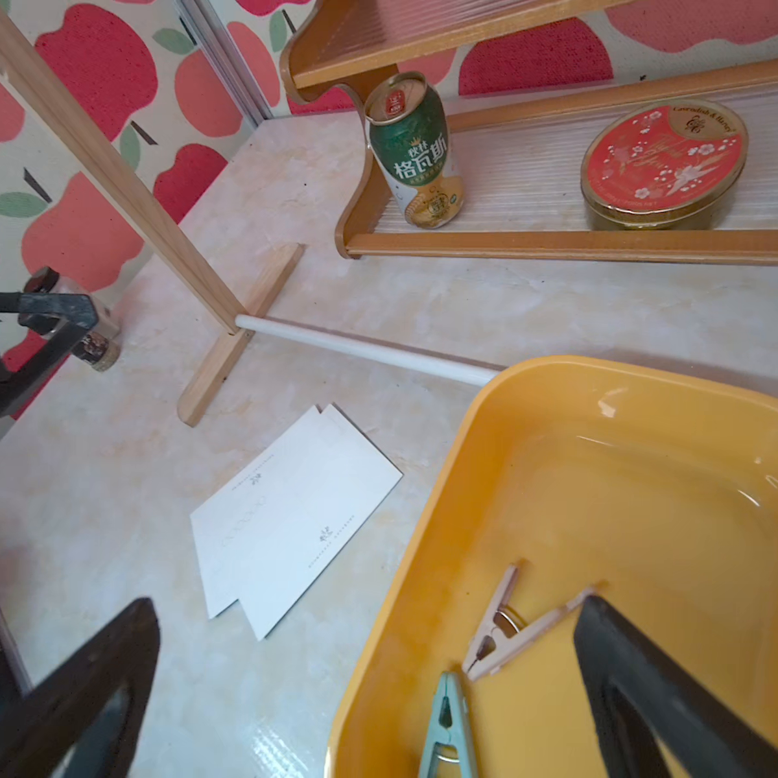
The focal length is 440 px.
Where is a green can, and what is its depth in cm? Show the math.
Location: (408, 133)
Edge pixels: (377, 160), (448, 142)
Span in the image = sqrt((448 - 377)**2 + (160 - 142)**2) = 73 px
Physical span ~ 6.0 cm
Distance from the camera = focal length * physical span / span in the image = 440 * 6.0 / 73 = 36.2 cm
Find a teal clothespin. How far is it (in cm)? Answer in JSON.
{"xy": [447, 722], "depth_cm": 22.4}
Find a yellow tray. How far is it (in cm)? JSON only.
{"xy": [668, 484], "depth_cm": 24.1}
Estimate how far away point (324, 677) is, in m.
0.27
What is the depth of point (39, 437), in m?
0.55
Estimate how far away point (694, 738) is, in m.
0.06
